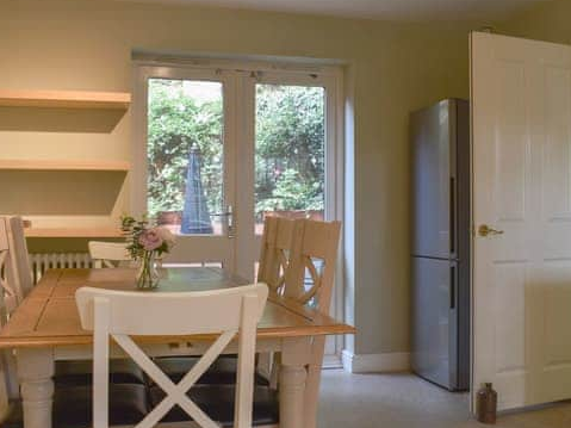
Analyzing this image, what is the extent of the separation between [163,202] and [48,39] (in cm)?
125

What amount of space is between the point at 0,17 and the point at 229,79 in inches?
58.2

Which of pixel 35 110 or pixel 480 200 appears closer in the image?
pixel 480 200

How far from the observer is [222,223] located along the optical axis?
4.55 metres

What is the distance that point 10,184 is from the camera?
4113 millimetres

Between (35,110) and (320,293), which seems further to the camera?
(35,110)

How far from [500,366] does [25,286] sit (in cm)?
244

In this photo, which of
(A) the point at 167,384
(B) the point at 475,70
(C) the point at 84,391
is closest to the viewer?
(A) the point at 167,384

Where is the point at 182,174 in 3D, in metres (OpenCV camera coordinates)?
(-0.69, -0.27, 4.48)

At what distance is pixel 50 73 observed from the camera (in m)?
4.12

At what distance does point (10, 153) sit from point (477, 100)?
2791 mm

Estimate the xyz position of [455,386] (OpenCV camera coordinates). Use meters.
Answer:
(1.03, 1.04, 4.02)

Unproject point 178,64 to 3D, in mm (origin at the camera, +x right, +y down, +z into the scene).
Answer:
(-722, -1004, 4441)

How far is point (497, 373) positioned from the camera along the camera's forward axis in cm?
355

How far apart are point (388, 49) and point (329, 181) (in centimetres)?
102

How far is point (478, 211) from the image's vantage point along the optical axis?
347cm

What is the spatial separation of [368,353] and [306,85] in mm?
1930

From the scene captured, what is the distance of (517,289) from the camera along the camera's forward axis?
3.60 meters

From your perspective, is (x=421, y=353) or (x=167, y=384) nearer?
(x=167, y=384)

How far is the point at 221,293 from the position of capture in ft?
4.68

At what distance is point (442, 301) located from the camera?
13.5ft

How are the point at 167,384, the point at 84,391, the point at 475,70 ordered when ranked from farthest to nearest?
the point at 475,70, the point at 84,391, the point at 167,384

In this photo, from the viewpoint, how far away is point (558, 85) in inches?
146
